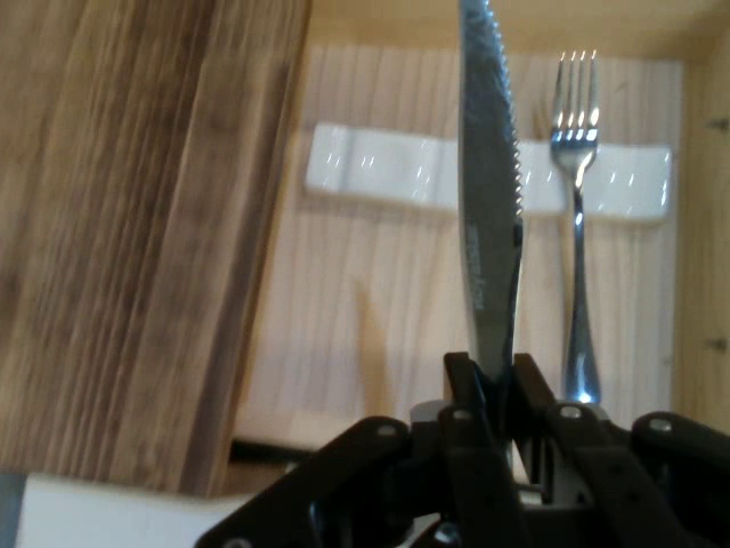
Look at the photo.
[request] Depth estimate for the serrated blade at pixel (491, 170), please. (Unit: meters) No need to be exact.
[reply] Approximately 0.15 m
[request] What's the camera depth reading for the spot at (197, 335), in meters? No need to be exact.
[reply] Approximately 0.33 m
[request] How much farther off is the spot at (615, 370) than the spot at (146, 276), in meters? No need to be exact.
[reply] Approximately 0.07 m
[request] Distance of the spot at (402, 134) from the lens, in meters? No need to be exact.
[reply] Approximately 0.44 m
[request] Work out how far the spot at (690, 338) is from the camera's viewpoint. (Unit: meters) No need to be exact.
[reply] Approximately 0.40 m
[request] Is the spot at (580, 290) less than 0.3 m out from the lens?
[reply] No
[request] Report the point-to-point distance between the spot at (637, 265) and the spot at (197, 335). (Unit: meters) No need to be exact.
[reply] Approximately 0.26 m
